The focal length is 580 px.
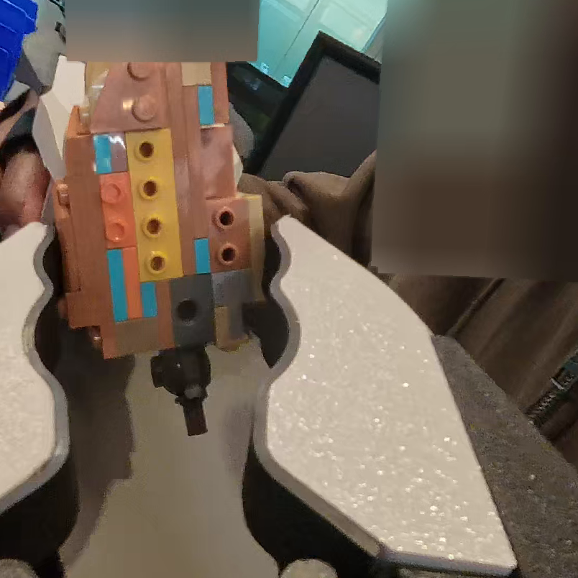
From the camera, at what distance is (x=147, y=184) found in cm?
11.5

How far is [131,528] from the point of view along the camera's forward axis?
8.43 inches

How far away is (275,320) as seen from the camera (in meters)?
0.103

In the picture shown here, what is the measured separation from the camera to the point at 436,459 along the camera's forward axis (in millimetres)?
79

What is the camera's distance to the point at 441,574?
0.220 feet

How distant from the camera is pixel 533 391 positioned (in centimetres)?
30.4

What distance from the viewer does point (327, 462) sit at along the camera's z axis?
7.5 centimetres
